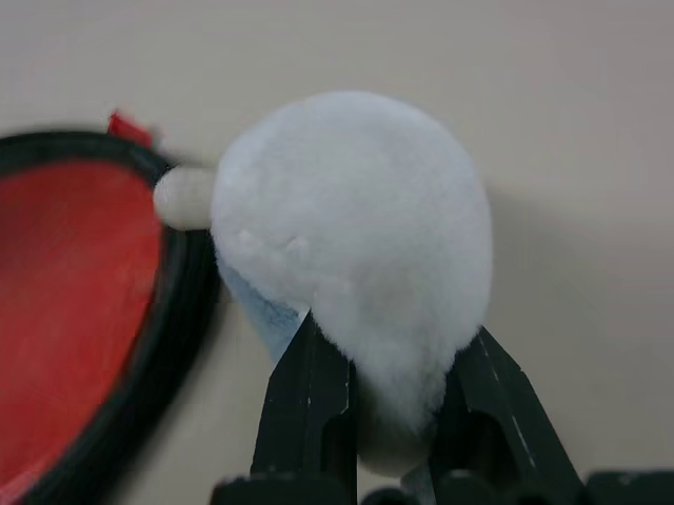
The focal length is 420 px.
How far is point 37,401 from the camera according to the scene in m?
0.152

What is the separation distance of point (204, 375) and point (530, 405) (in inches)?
4.88

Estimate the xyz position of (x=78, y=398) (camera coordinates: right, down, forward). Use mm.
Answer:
(-90, 53, 147)

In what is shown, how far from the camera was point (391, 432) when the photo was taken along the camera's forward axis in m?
0.067

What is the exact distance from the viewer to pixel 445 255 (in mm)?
64

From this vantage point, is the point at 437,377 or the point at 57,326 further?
the point at 57,326

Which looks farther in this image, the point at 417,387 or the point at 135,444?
the point at 135,444

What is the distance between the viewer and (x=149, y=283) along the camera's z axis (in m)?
0.161

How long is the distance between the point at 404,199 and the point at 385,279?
0.51 inches

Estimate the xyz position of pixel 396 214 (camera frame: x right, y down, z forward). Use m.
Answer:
(0.010, -0.006, 0.064)

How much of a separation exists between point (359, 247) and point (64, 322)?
156 millimetres

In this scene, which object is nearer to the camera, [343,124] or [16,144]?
[343,124]

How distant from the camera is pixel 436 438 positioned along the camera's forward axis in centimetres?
6.7

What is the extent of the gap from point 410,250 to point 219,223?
3.4cm

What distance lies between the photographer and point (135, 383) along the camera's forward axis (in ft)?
0.456

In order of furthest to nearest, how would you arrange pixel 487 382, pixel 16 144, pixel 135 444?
pixel 16 144
pixel 135 444
pixel 487 382

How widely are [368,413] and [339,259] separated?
0.99 inches

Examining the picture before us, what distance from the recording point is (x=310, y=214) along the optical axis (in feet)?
0.218

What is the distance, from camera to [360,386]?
65 millimetres

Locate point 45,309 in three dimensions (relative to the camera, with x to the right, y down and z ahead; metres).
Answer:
(-0.120, 0.024, 0.173)

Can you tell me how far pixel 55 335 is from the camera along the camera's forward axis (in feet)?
0.542

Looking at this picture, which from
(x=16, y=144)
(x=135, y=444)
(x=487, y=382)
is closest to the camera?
(x=487, y=382)

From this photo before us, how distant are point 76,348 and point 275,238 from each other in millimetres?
134
